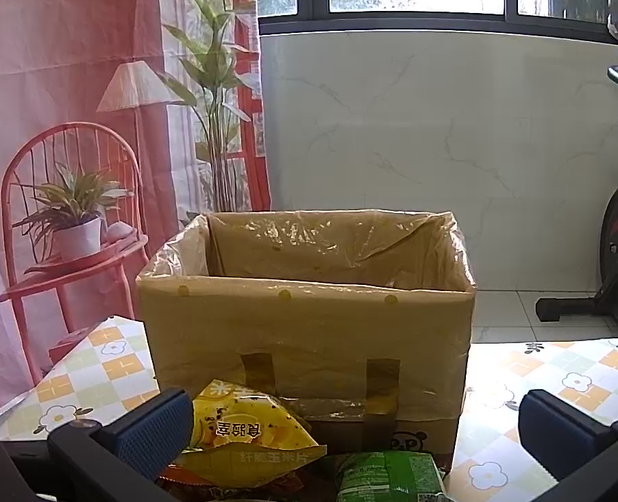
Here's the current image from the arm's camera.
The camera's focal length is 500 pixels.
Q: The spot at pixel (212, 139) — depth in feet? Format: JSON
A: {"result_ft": 5.4}
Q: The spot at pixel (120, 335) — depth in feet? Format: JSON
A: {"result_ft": 2.5}
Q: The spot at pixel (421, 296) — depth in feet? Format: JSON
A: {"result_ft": 1.4}
